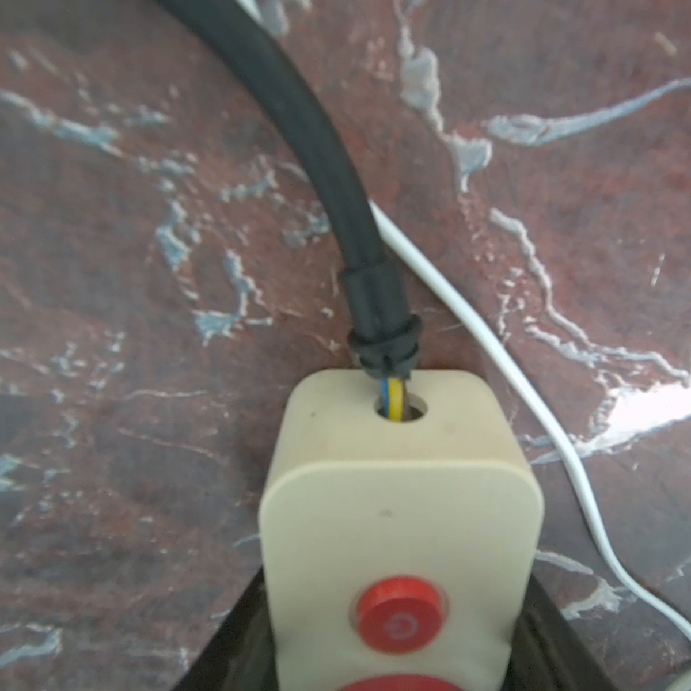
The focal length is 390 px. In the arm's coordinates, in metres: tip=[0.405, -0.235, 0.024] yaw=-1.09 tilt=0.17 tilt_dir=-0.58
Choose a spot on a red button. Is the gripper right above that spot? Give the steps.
Red button: at (401, 615)
Spot straight below the gripper: (390, 563)
Gap right in the image ≈ -0.001 m
Gap up in the image ≈ 0.017 m, ignoring height (the point only appears below the landing spot because of the viewpoint)
Image right, in the arm's axes = (cos(yaw), sin(yaw)) = (cos(-1.09), sin(-1.09)) = (0.462, -0.887)
Image up, in the arm's axes = (-sin(yaw), cos(yaw)) = (0.887, 0.462)
Move = gap right × image right + gap up × image up = -0.001 × (0.462, -0.887) + 0.017 × (0.887, 0.462) = (0.015, 0.009) m
Goal = tip + move = (0.405, -0.235) + (0.015, 0.009) = (0.420, -0.226) m
Length of the move = √(0.015² + 0.009²) = 0.017 m
Lined up (within 0.02 m)? 0.017 < 0.02, so yes
